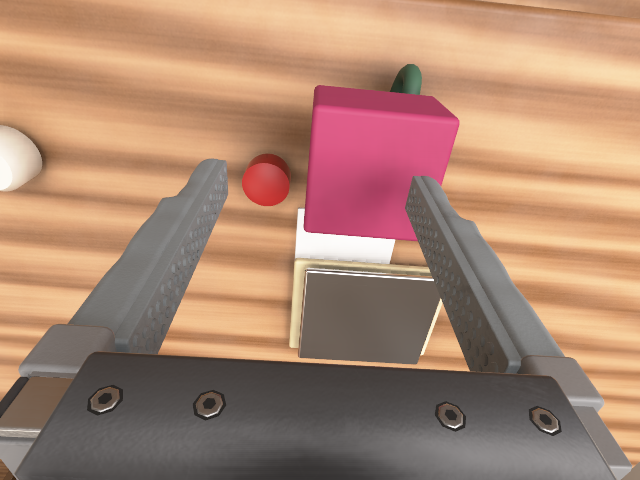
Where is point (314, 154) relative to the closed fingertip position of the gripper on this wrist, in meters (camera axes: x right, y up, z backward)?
(-0.002, 0.017, -0.015)

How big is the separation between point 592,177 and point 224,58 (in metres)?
0.303

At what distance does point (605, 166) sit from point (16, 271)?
0.536 metres

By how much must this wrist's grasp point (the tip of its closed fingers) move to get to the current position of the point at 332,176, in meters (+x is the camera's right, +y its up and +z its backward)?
(0.007, 0.007, -0.022)

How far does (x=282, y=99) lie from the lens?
271 millimetres

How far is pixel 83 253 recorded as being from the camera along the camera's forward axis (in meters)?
0.348

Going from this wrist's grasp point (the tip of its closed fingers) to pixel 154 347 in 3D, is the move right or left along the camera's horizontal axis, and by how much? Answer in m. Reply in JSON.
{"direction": "left", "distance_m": 0.041}

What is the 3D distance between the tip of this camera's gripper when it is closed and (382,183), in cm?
4.0

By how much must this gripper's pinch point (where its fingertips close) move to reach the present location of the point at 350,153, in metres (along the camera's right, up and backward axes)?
(0.015, 0.018, -0.015)

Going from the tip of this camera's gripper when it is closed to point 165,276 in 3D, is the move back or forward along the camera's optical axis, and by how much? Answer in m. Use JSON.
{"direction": "back", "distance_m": 0.071}

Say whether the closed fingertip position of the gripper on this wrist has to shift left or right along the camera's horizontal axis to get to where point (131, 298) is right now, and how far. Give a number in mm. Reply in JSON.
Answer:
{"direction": "left", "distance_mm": 43}

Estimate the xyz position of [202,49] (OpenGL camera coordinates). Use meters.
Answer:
(-0.080, 0.130, -0.253)

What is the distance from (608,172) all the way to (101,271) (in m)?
0.459

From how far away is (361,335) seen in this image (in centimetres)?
37.5

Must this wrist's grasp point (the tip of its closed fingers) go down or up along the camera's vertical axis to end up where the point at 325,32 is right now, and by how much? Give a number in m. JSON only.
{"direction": "up", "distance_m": 0.113}

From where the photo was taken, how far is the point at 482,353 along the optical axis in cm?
9.3

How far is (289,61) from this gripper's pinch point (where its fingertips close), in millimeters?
136

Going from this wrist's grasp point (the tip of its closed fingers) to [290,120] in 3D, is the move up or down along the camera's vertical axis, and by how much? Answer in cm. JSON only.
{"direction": "up", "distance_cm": 6.5}

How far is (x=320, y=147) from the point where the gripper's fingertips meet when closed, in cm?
2.4

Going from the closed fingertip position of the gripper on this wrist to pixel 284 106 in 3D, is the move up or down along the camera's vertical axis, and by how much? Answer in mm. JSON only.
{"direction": "up", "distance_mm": 74}
